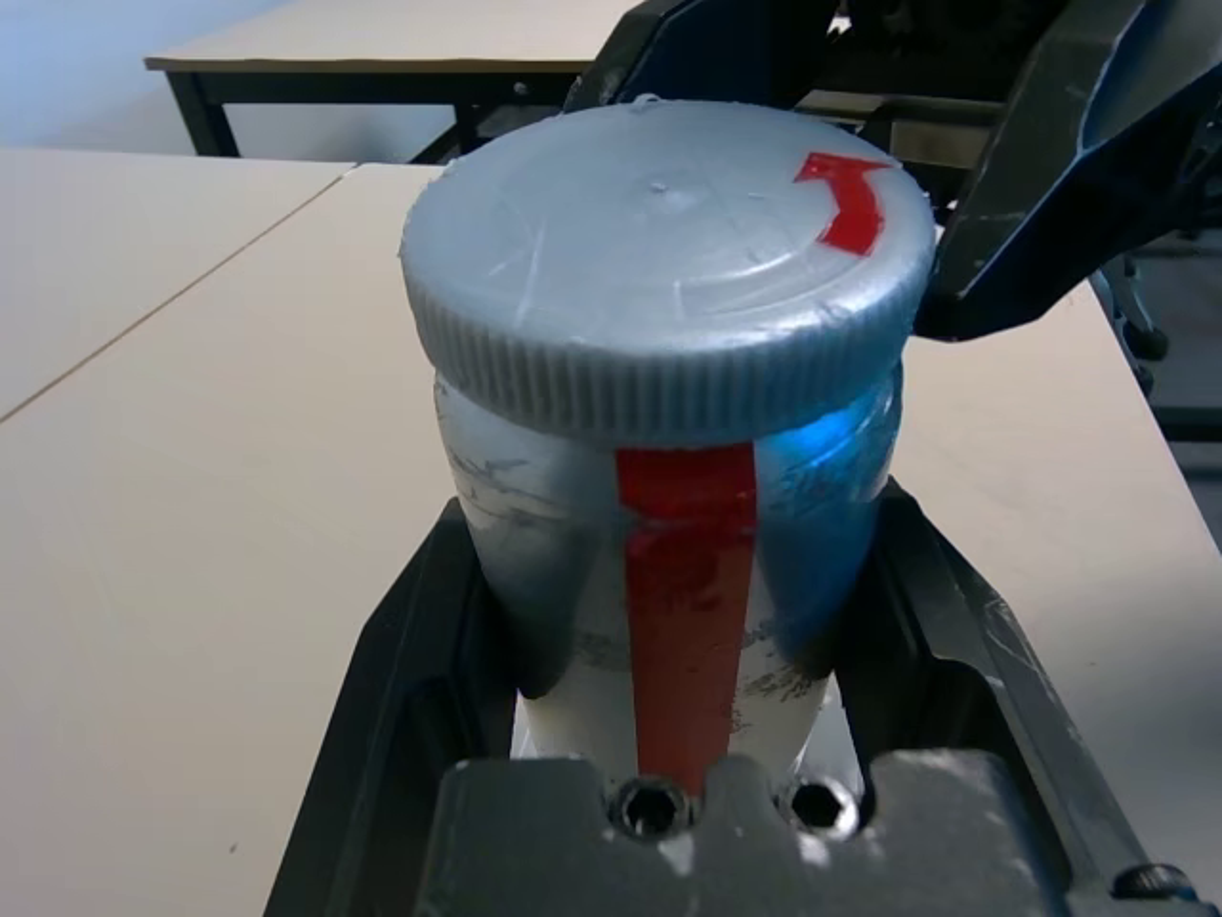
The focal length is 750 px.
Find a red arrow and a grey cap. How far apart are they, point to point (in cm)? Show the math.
Red arrow: pixel (854, 230), depth ≈ 6.7 cm
Grey cap: pixel (652, 272), depth ≈ 6.4 cm
Offset across the image ≈ 1.9 cm
Depth offset = 6.7 - 6.4 = 0.3 cm
Distance = sqrt(offset across the image^2 + depth offset^2) = sqrt(1.9^2 + 0.3^2) = 1.9 cm
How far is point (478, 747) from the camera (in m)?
0.09
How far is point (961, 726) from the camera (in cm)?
7.7
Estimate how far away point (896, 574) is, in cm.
8.4
